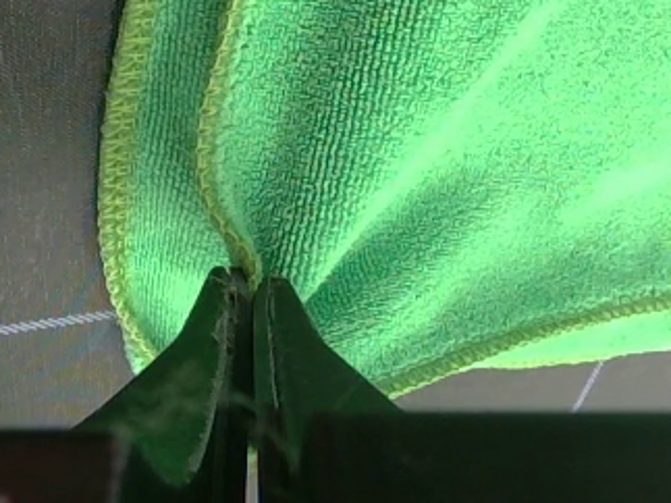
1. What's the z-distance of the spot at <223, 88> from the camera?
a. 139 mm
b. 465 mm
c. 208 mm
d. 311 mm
a
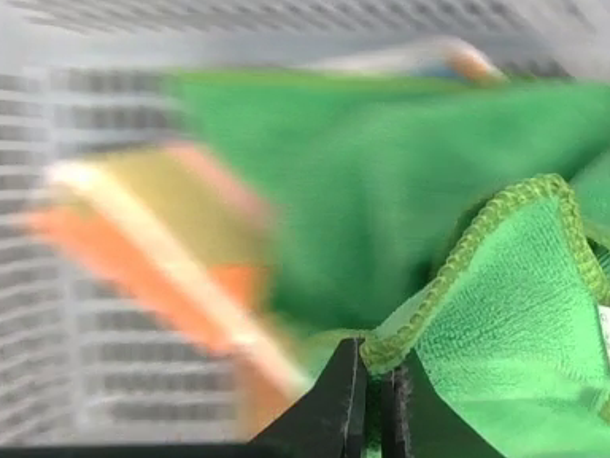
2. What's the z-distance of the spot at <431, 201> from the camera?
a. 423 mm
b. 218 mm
b
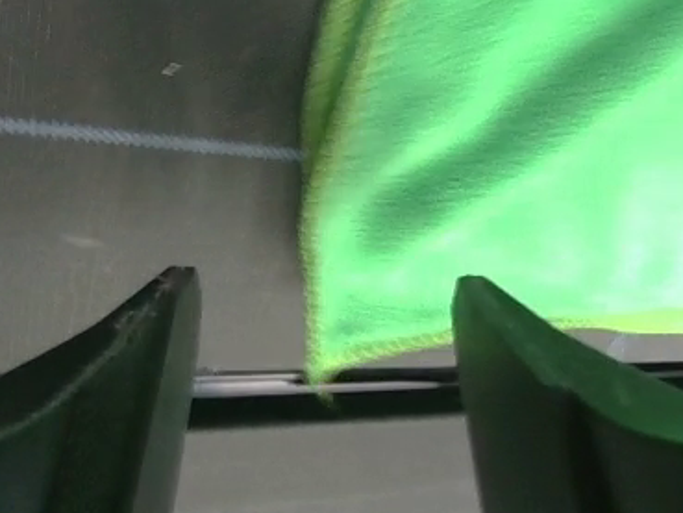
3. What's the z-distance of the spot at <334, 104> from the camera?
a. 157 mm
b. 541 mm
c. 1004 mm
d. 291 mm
a
